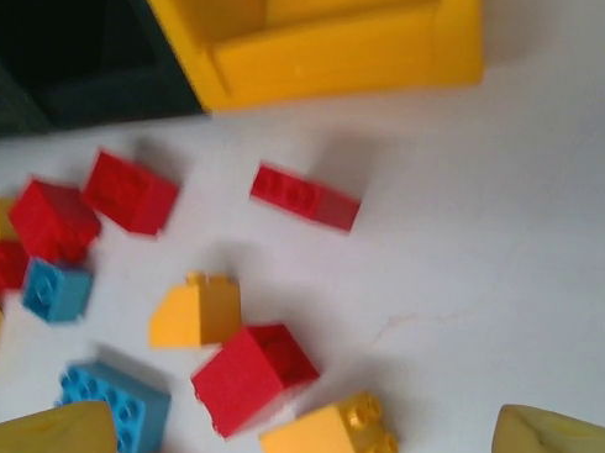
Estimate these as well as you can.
Q: depth from camera for the surface at [461, 140]
Use a full sentence.
A: The distance from the camera to the surface at [461, 140] comes out to 19.9 cm.
Q: How far away from the viewer does the yellow brick at [327, 451] sit? Use a full sentence.
A: The z-distance from the camera to the yellow brick at [327, 451] is 17.4 cm.
Q: distance camera the surface at [15, 390]
Use a full sentence.
A: The range from the camera to the surface at [15, 390] is 31.5 cm.
Q: In terms of depth, which comes first from the camera: the surface at [225, 188] or the surface at [490, 273]? Use a full sentence.
A: Between the surface at [490, 273] and the surface at [225, 188], the nearer to the camera turns out to be the surface at [490, 273].
